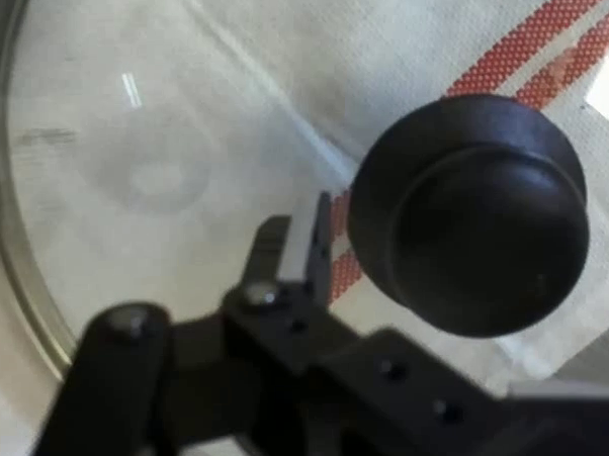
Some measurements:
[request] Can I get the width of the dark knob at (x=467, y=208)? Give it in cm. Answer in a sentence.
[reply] From the image, the width of the dark knob at (x=467, y=208) is estimated at 5.2cm.
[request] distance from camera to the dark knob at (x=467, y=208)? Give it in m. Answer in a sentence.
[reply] The dark knob at (x=467, y=208) is at a depth of 0.151m.
